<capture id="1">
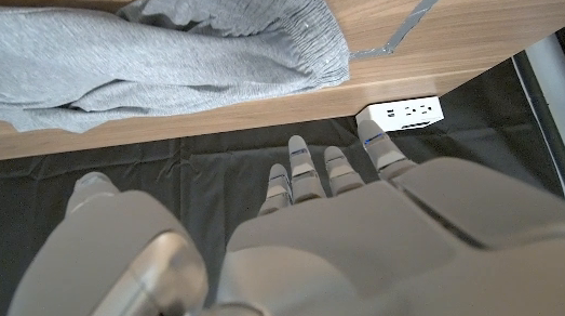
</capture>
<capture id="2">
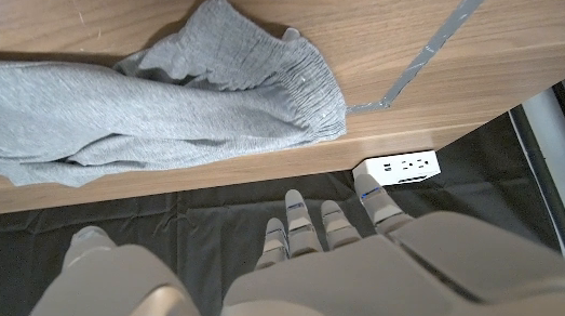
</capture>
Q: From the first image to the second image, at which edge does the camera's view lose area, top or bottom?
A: Bottom
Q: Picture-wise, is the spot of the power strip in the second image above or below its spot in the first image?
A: Below
